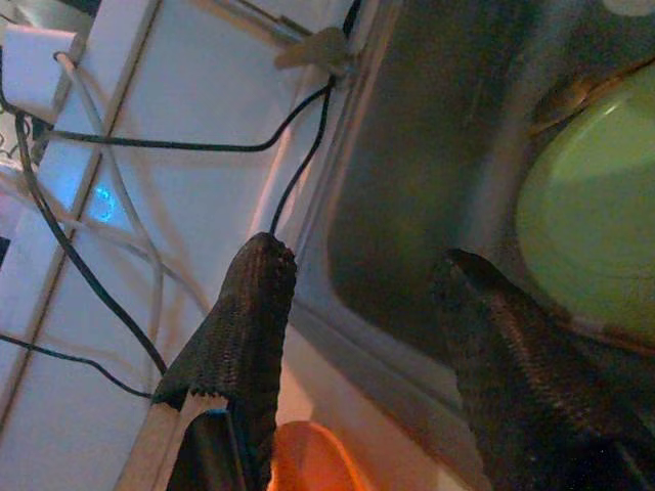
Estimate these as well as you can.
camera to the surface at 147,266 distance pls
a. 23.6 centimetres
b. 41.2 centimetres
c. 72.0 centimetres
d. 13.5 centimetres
b.
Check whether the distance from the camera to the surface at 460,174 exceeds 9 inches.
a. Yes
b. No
a.
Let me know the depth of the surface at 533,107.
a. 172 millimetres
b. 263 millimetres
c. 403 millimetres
c.
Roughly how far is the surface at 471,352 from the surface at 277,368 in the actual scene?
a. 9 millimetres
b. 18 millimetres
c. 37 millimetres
c.
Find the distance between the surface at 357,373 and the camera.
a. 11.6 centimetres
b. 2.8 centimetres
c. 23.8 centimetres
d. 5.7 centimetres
c.
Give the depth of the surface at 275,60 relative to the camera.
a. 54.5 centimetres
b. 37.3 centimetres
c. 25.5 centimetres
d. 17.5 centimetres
b.
